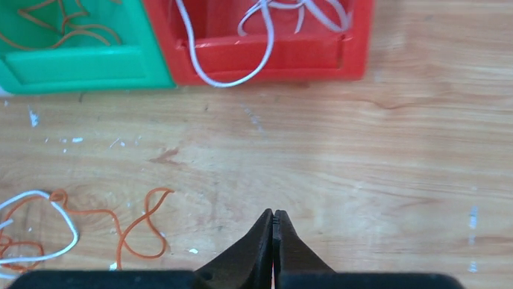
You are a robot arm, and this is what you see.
The remaining forward travel before the fingers are even with the red bin at pixel 296,60 is 0.09 m.
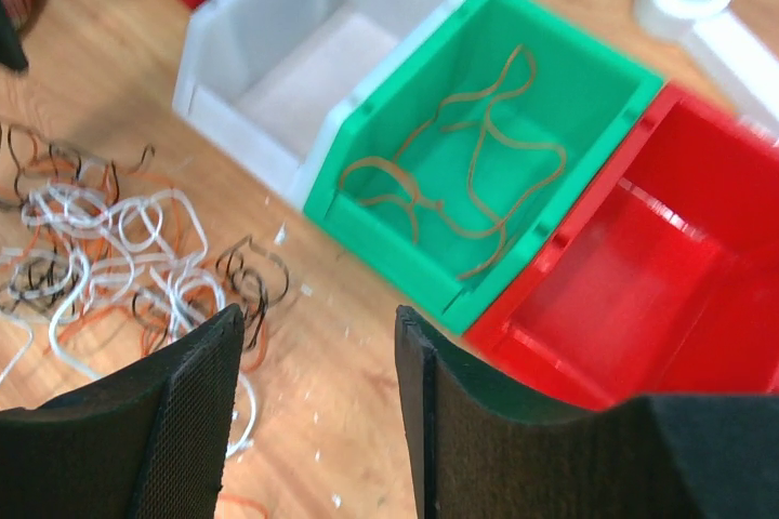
The remaining forward travel before the fingers are even with the red bin at pixel 663,261 is 0.11 m.
